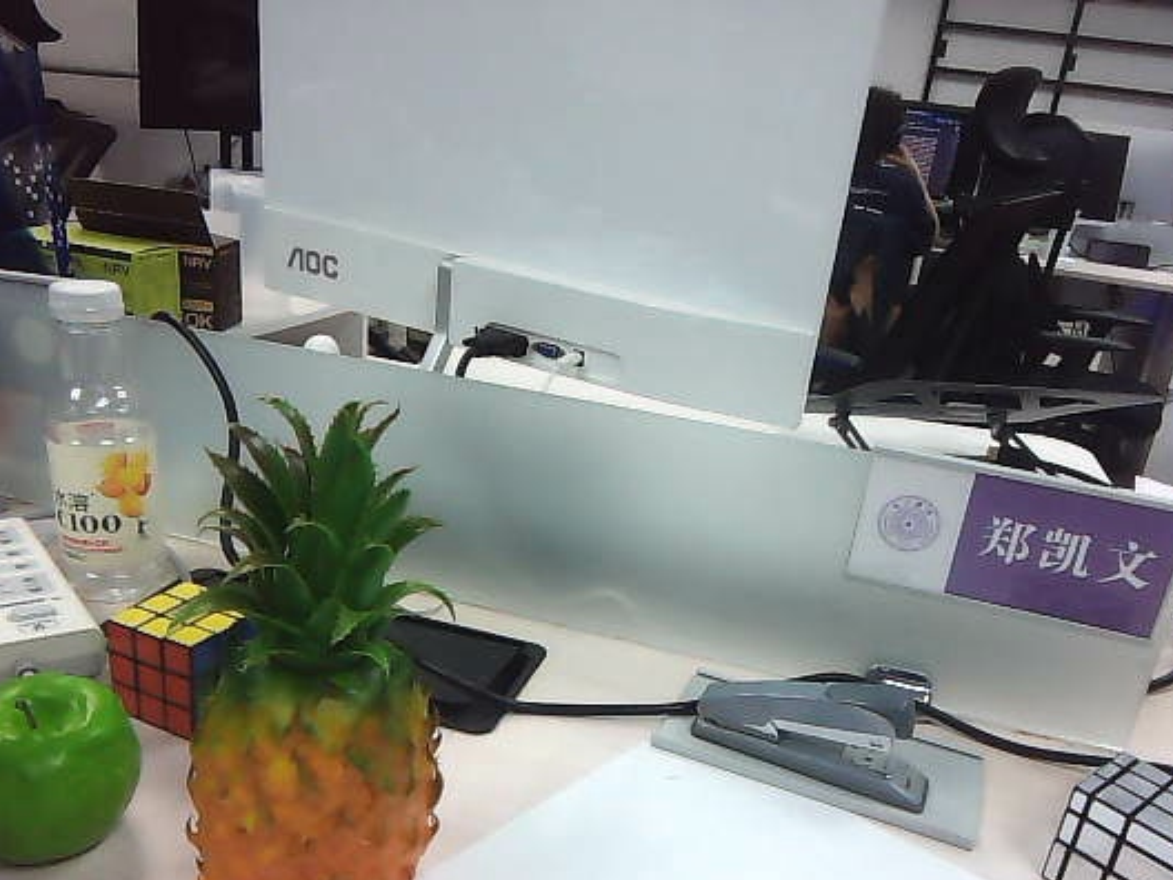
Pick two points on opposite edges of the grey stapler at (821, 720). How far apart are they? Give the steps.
True size ≈ 5.4 cm
Endpoints: (804, 773), (834, 682)
Size in the image = √((834 - 804)² + (773 - 682)²) = 96 px
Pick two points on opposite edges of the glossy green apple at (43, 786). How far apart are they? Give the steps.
True size ≈ 8.0 cm
Endpoints: (17, 681), (61, 858)
Size in the image = √((61 - 17)² + (858 - 681)²) = 182 px
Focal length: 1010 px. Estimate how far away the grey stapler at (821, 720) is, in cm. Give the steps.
Distance = focal length × true size / size in the image = 1010 × 5.4 / 96 = 56.8 cm
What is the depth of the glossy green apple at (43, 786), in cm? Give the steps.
Distance = focal length × true size / size in the image = 1010 × 8.0 / 182 = 44.4 cm
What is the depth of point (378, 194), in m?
0.84
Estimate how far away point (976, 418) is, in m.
0.92
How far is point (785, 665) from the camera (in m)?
0.67
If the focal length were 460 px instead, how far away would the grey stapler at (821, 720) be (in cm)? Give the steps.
Distance = focal length × true size / size in the image = 460 × 5.4 / 96 = 25.9 cm
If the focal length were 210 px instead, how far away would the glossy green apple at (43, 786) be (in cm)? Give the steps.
Distance = focal length × true size / size in the image = 210 × 8.0 / 182 = 9.2 cm
